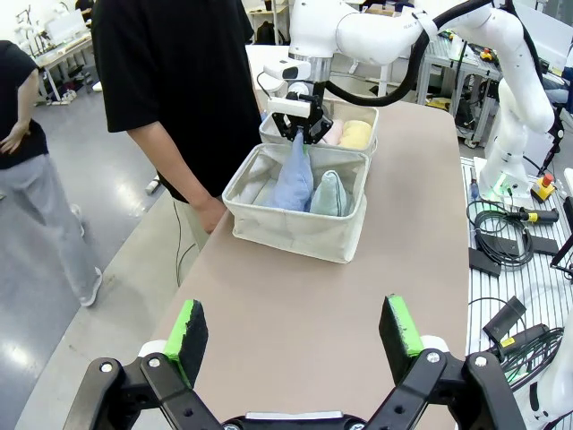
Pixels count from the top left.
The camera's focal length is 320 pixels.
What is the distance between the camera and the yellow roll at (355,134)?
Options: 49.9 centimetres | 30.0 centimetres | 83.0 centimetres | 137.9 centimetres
83.0 centimetres
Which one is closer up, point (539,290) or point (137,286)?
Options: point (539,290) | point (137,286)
point (539,290)
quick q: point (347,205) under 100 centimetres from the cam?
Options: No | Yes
Yes
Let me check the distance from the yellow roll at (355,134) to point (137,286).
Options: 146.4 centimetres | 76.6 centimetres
146.4 centimetres
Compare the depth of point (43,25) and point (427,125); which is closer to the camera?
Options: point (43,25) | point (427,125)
point (427,125)
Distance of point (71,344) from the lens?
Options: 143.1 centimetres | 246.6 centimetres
143.1 centimetres
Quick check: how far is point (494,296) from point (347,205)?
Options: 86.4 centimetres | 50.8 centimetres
50.8 centimetres
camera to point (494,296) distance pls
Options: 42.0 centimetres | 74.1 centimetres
74.1 centimetres
